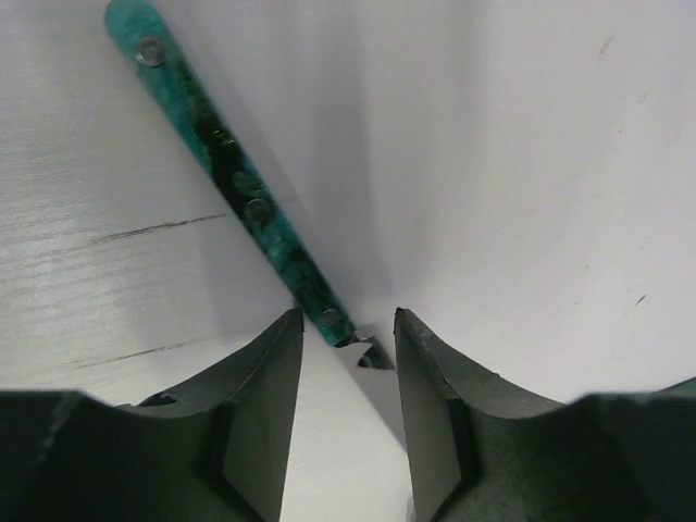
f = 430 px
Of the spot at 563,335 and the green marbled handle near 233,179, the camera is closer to the green marbled handle near 233,179.
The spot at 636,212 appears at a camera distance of 18 cm.
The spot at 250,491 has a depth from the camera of 8 cm.
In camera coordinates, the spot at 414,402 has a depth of 11 cm.
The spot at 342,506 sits 20 cm from the camera.
